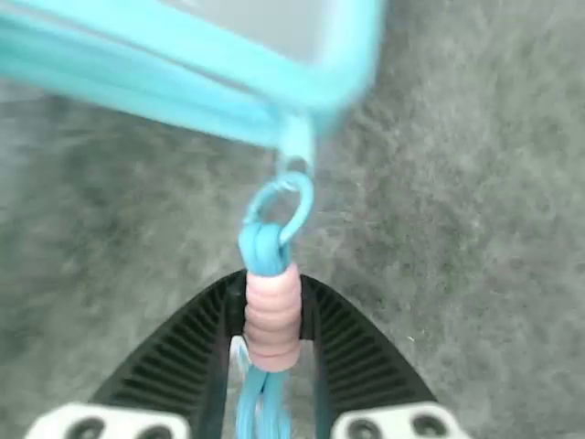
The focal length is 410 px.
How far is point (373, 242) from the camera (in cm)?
19.4
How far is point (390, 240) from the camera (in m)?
0.194
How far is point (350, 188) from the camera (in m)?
0.189
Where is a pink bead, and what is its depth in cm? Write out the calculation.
Position in the image: (272, 310)
Opposite edges: (246, 317), (300, 318)
Span in pixels = sqrt((300 - 246)^2 + (318 - 317)^2) = 54 px
Physical span ≈ 1.5 cm
Distance = focal length * physical span / span in pixels = 410 * 1.5 / 54 = 11.4 cm
